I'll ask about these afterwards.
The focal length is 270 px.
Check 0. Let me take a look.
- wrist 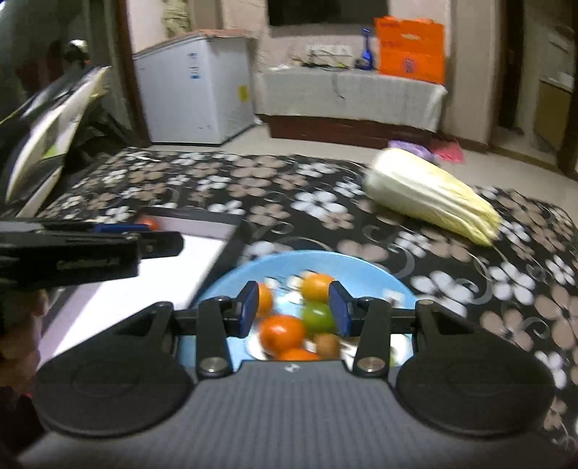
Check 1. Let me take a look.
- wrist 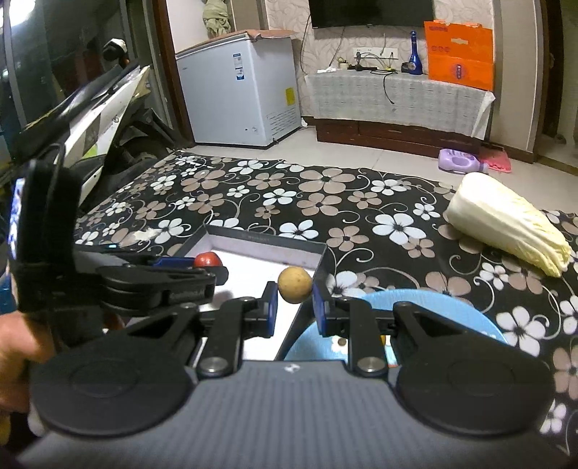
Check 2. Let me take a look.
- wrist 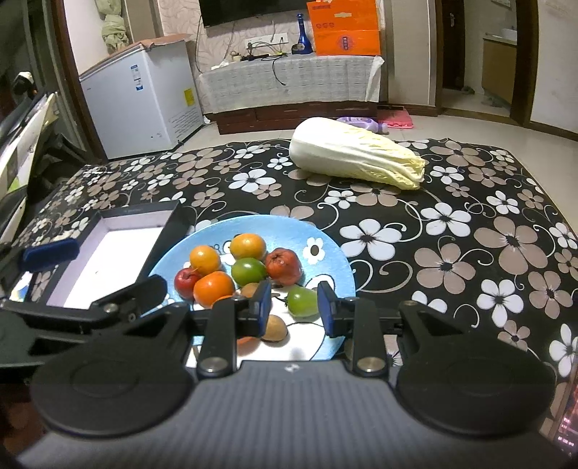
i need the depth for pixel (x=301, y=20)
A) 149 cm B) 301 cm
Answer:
A) 149 cm
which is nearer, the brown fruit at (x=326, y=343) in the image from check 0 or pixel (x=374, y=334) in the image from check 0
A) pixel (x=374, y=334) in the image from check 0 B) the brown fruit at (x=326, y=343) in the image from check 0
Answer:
A) pixel (x=374, y=334) in the image from check 0
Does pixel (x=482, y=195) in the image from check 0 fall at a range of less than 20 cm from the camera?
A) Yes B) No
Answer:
B) No
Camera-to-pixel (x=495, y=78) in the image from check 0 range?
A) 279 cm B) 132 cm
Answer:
B) 132 cm
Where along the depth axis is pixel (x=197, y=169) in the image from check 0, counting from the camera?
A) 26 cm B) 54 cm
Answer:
B) 54 cm
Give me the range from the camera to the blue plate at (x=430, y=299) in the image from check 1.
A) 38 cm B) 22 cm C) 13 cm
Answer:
B) 22 cm
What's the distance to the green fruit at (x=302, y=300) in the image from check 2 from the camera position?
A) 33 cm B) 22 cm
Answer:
B) 22 cm
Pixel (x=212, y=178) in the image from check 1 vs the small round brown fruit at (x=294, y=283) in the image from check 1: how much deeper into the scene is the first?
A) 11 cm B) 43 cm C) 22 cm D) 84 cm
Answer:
B) 43 cm
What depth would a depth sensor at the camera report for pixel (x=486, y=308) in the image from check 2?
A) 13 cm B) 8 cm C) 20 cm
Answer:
C) 20 cm
